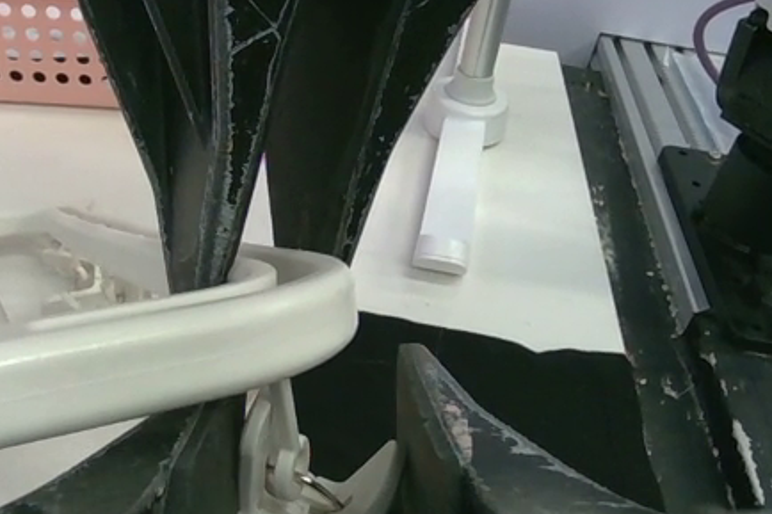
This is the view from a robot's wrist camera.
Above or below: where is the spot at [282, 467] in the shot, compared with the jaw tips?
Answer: below
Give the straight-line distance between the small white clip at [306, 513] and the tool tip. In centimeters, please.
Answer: 2.9
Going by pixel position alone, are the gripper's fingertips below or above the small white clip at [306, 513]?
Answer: above
